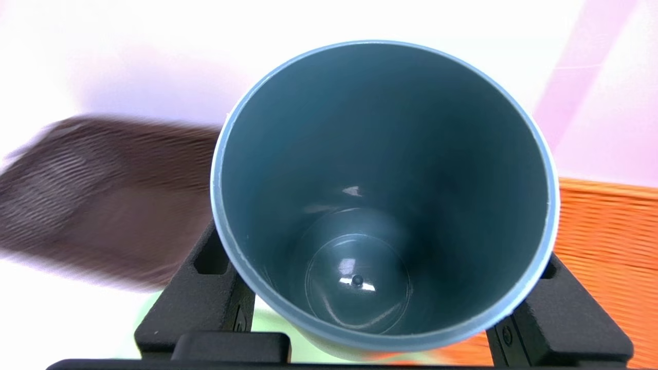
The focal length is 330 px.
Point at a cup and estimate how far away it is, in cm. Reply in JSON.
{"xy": [383, 190], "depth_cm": 14.5}
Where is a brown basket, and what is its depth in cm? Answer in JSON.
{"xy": [103, 195], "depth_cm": 48.1}
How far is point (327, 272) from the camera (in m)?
0.152
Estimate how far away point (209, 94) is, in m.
0.363
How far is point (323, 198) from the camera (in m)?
0.145
